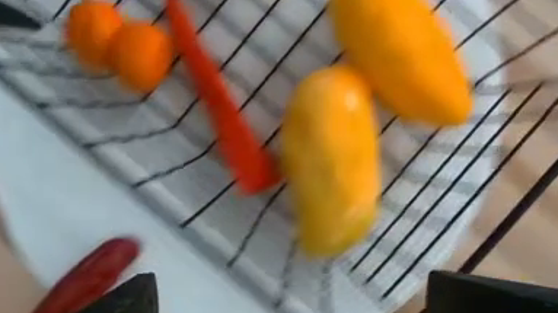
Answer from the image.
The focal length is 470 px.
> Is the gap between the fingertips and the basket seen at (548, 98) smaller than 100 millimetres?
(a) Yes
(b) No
(b) No
